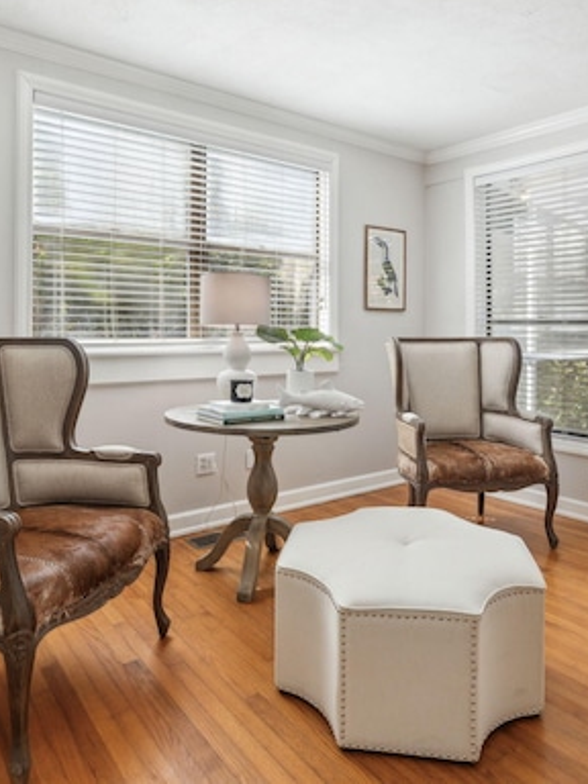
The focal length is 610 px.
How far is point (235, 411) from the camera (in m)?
2.613
